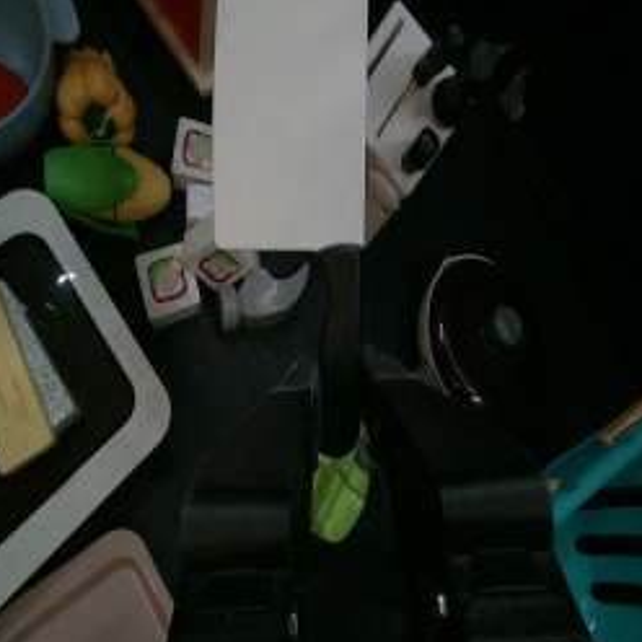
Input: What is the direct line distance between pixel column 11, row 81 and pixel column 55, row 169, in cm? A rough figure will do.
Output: Roughly 6 centimeters
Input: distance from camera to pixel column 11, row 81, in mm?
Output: Roughly 267 millimeters
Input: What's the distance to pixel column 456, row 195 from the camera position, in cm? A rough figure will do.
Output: Roughly 44 centimeters
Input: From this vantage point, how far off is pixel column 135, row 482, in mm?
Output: Roughly 275 millimeters
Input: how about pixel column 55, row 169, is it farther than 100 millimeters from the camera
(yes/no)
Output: Yes
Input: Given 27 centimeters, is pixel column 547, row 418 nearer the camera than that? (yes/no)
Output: No
